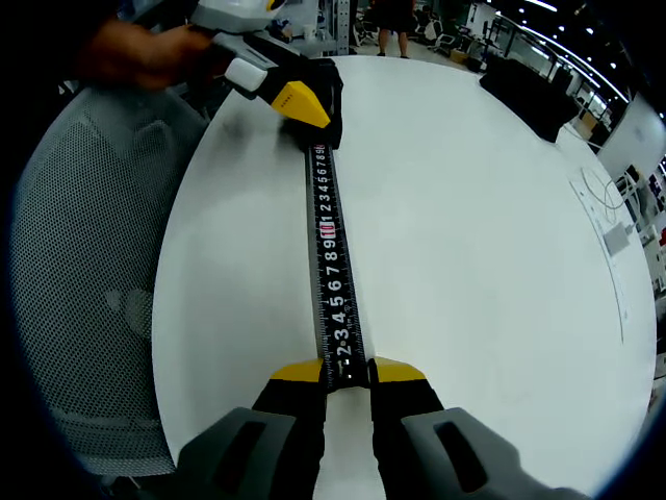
Prompt: Please determine how far apart pixel [516, 184] and pixel [367, 345] are. (in mm)
Response: 244

Prompt: Between pixel [408, 275] and pixel [413, 151], how much farther out is the latter? (in mm)
Response: 55

Prompt: How far do you reckon pixel [380, 148] is from pixel [449, 161]? (in mm)
Response: 75

Prompt: Determine whether pixel [220, 161] is located at a distance greater than 400 mm from the camera. True or false?
Response: False.

Prompt: Which is nearer in depth, pixel [516, 184] or pixel [367, 345]?
Response: pixel [367, 345]

Prompt: Guess how far pixel [449, 161] is from the lens. (in mm)
Response: 198

Prompt: Between pixel [408, 275] and pixel [220, 161], what's the distance? (in mm)
Response: 223

Prompt: How far off is pixel [380, 148] from whoever took this picture? (in mm)
Response: 203

